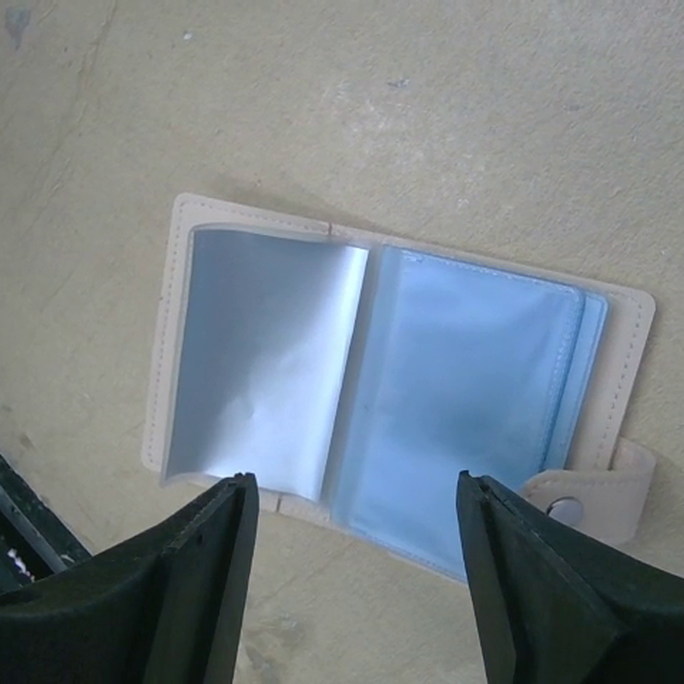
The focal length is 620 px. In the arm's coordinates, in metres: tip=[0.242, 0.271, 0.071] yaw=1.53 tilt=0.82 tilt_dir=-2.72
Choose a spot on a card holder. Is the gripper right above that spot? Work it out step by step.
Card holder: pixel (516, 355)
Spot straight below the gripper: (430, 419)
Gap right in the picture ≈ 0.027 m
Gap up in the picture ≈ 0.021 m
Picture right, in the arm's axes = (cos(yaw), sin(yaw)) = (cos(1.53), sin(1.53)) = (0.041, 0.999)
Picture up, in the arm's axes = (-sin(yaw), cos(yaw)) = (-0.999, 0.041)
Move = gap right * picture right + gap up * picture up = 0.027 * (0.041, 0.999) + 0.021 * (-0.999, 0.041) = (-0.020, 0.028) m
New position = tip + move = (0.242, 0.271) + (-0.020, 0.028) = (0.222, 0.299) m
Distance to move = sqrt((-0.020)^2 + 0.028^2) = 0.034 m
Lined up (within 0.02 m)? 0.034 >= 0.02, so no
